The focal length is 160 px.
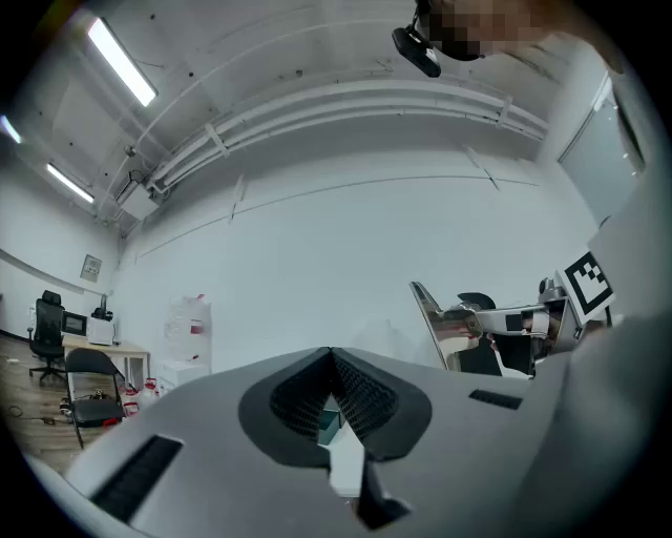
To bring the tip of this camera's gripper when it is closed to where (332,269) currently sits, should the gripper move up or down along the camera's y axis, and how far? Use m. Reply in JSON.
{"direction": "up", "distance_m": 0.050}

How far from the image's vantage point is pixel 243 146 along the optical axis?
1254mm

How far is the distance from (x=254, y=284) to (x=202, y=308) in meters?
0.52

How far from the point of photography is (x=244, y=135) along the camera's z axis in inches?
44.22

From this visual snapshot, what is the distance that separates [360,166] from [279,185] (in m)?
0.81

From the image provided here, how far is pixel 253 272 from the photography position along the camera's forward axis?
1114 mm

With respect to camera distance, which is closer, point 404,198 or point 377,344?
point 377,344

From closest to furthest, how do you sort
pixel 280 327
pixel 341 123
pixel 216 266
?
1. pixel 280 327
2. pixel 216 266
3. pixel 341 123

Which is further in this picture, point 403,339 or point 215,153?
point 215,153

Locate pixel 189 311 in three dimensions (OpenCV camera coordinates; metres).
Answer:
(-1.072, 0.314, 0.902)

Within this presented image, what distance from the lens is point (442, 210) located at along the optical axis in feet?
3.31

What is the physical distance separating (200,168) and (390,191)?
3.09 m

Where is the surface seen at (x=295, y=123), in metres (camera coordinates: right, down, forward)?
(-0.367, -1.348, 1.138)

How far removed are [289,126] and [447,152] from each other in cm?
161.6

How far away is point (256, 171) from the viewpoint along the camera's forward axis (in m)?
1.59

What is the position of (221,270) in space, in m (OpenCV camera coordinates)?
(-0.978, 0.014, 1.188)

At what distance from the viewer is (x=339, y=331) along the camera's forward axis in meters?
0.88

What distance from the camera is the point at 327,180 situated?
4.217ft

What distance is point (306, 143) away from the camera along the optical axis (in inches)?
63.27

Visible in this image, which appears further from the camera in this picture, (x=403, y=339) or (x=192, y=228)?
(x=192, y=228)

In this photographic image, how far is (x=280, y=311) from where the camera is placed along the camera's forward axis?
0.98 metres

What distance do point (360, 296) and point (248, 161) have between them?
7.216 ft

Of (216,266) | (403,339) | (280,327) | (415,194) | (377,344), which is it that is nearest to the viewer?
(377,344)

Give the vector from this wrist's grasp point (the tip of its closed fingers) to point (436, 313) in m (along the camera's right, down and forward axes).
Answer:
(0.140, 0.012, 0.095)

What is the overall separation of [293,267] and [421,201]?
106.7cm

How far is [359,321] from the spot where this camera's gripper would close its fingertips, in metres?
0.81

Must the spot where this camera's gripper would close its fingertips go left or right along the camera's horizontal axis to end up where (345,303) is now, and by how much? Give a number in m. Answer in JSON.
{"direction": "right", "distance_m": 0.055}
